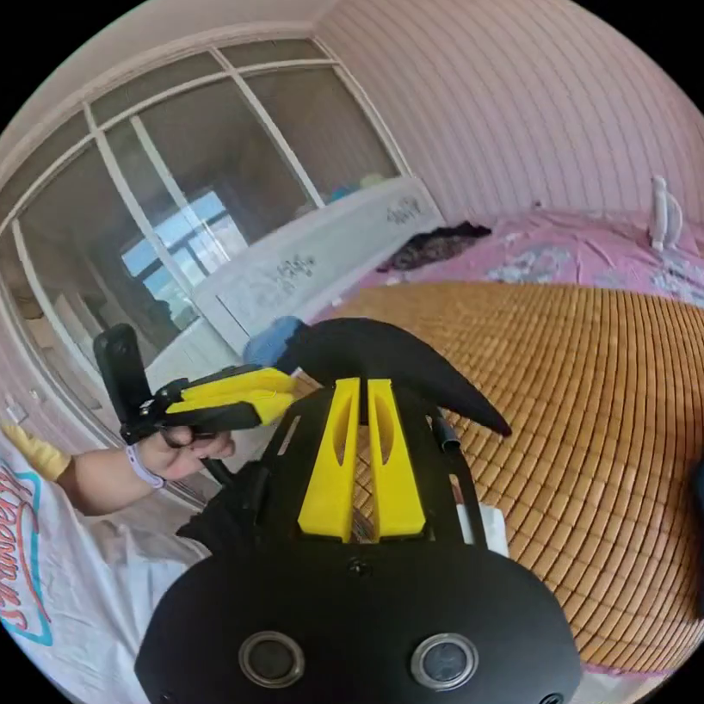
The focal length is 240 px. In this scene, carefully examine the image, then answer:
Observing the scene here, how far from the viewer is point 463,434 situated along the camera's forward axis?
348 millimetres

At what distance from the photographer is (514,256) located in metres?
0.77

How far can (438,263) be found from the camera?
1.04m

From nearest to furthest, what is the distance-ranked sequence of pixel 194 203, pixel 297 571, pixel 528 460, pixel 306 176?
pixel 297 571 → pixel 528 460 → pixel 194 203 → pixel 306 176

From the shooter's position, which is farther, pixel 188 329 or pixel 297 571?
pixel 188 329

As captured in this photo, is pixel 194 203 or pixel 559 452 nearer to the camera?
pixel 559 452

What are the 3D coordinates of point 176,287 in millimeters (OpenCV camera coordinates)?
(-868, -337, 1001)

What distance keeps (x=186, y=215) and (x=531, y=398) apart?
1567 mm

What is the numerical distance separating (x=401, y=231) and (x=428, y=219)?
31.1cm

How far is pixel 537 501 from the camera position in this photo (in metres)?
0.21

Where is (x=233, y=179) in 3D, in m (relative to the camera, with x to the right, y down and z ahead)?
(-0.682, -1.012, 1.109)

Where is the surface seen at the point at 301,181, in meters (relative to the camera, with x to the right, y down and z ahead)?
(-0.304, -1.027, 1.237)

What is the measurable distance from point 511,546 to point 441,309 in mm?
637

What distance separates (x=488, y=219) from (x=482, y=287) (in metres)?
1.08

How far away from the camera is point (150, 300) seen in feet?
3.13

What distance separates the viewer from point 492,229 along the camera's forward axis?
1.13m

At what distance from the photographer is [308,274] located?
1.21 meters

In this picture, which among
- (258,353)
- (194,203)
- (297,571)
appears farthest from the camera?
(194,203)

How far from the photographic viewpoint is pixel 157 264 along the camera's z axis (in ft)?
3.10

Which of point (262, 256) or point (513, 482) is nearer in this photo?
point (513, 482)

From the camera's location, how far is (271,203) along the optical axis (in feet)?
4.05

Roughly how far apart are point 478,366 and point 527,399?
5.24 inches

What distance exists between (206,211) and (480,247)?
1405mm
